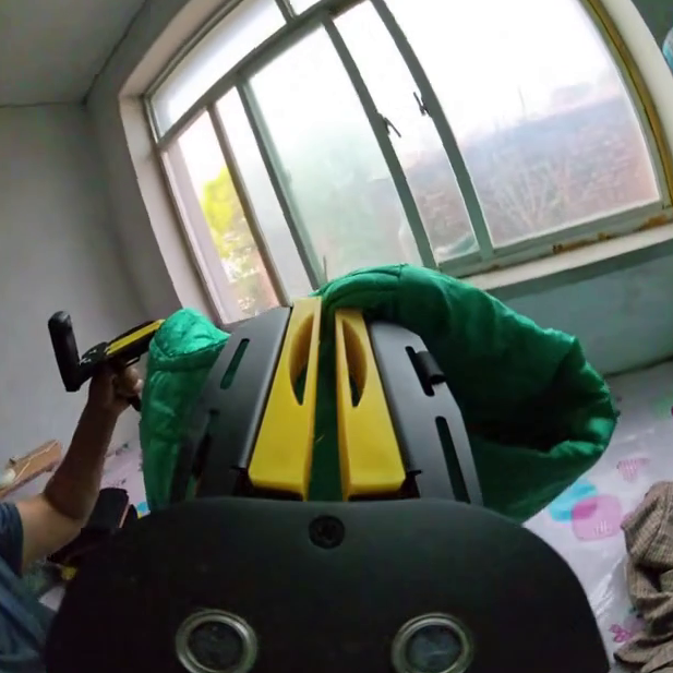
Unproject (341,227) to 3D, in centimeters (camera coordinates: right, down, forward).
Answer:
(2.2, -39.8, 107.6)

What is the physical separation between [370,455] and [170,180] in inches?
68.51

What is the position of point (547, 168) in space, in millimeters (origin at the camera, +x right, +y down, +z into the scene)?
(621, -460, 676)

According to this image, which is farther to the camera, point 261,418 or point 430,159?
point 430,159

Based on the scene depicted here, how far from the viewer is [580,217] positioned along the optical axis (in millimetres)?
692

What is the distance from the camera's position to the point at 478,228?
2.710ft

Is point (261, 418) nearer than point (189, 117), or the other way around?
point (261, 418)

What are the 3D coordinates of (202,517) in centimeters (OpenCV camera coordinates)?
(-2.4, 3.4, 4.9)

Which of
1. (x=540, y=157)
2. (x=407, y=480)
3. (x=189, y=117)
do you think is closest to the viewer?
(x=407, y=480)

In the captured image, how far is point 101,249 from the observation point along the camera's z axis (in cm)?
145.0

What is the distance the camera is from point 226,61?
37.10 inches

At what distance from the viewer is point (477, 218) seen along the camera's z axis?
2.676 ft

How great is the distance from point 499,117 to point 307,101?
67.3 centimetres

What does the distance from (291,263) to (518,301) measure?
2.919 feet

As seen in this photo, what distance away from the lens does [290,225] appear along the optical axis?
45.20 inches

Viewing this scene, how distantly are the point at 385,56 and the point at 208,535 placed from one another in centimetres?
114.6

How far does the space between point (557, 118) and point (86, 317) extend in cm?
232.1

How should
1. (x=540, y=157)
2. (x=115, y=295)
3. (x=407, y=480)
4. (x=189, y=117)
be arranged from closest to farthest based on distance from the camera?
1. (x=407, y=480)
2. (x=540, y=157)
3. (x=189, y=117)
4. (x=115, y=295)

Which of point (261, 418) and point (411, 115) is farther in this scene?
point (411, 115)

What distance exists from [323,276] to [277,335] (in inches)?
45.24

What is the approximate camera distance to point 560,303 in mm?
690

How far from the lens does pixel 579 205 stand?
67.8cm

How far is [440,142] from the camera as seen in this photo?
2.545 feet
